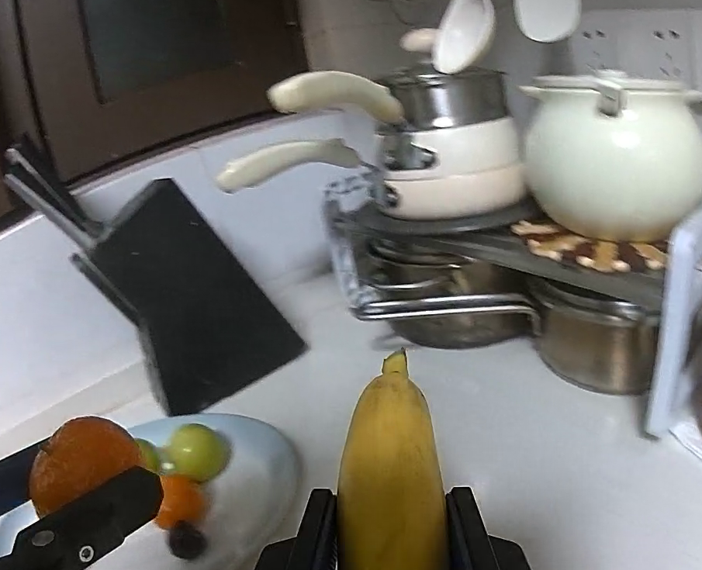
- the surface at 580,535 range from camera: 0.25 metres.
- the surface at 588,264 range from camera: 0.31 metres.
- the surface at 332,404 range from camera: 0.44 metres.
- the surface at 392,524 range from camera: 0.09 metres.
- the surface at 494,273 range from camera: 0.43 metres.
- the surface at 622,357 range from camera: 0.35 metres.
